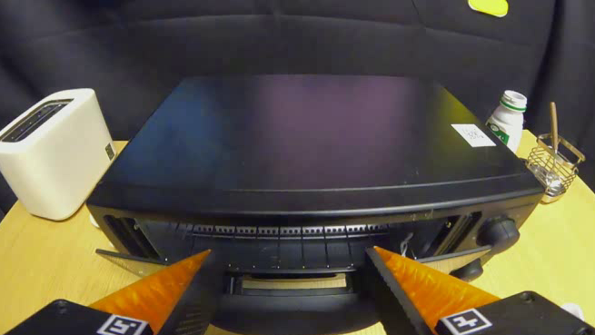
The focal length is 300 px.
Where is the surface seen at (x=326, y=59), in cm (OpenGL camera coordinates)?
(6.3, 26.4, -59.8)

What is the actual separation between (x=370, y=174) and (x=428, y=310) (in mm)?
113

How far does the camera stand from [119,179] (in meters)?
0.178

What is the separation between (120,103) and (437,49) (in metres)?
0.773

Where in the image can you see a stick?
(555, 123)

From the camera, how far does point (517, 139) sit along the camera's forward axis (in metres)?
0.347

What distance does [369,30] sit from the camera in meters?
0.561

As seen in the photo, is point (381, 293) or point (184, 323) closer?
point (184, 323)

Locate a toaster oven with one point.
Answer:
(306,159)

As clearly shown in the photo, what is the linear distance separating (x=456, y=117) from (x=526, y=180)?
0.329 feet

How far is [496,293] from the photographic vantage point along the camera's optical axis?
0.920 ft

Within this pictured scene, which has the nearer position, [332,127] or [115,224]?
[115,224]

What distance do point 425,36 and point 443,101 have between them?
43.1 cm

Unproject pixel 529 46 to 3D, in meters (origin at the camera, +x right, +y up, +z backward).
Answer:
(0.704, 0.388, -0.619)

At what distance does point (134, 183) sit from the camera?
0.176 metres

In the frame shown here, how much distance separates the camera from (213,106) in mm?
256

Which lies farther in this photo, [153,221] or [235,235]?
[235,235]

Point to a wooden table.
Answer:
[580, 251]

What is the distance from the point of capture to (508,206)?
176 millimetres

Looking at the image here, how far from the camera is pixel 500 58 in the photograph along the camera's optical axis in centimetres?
63.9
